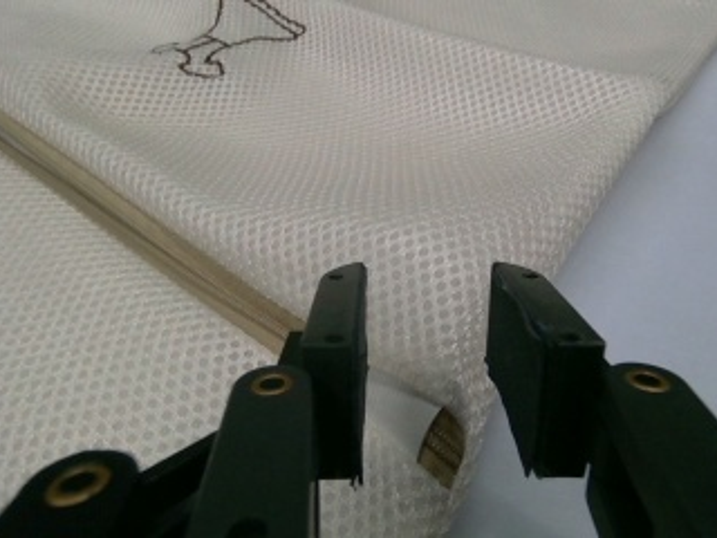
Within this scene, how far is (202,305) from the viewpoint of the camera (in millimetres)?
171

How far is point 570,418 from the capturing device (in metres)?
0.07

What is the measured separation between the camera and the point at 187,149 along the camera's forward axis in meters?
0.22

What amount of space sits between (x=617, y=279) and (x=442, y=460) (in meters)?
0.11

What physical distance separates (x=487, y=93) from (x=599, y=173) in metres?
0.08

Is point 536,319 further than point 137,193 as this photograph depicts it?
No

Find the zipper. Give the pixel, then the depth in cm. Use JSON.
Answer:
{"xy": [146, 252], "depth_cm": 18.6}

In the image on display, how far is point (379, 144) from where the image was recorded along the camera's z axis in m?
0.22

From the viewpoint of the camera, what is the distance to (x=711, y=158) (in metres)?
0.23

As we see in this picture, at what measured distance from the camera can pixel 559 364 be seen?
0.231 ft

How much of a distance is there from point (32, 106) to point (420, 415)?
0.21m

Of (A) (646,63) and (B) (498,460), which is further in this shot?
(A) (646,63)

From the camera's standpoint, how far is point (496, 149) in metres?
0.21

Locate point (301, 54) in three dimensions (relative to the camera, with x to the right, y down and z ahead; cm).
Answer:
(-3.1, -11.8, 27.0)

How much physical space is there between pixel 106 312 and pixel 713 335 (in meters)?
0.21

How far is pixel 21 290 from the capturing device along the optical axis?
0.18m

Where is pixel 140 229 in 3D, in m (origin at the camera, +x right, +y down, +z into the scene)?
(-0.082, -0.015, 0.189)

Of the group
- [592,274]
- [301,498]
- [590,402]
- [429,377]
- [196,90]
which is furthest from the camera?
[196,90]
